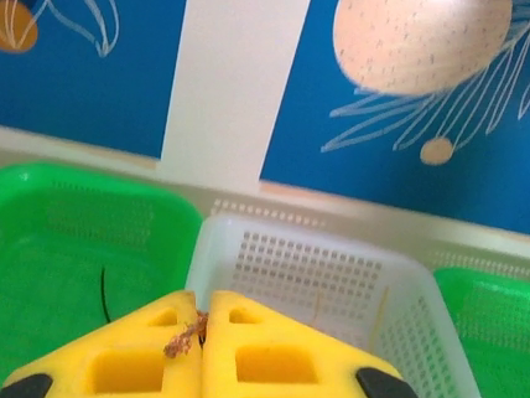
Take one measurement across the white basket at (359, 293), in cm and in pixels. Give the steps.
Physical size ≈ 28.1 cm
Opposite edges: (202, 230), (468, 367)
Size in the image = √((468 − 202)² + (367 − 230)²) = 299 px
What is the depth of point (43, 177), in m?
0.594
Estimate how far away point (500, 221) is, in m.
0.593
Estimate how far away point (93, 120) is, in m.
0.587
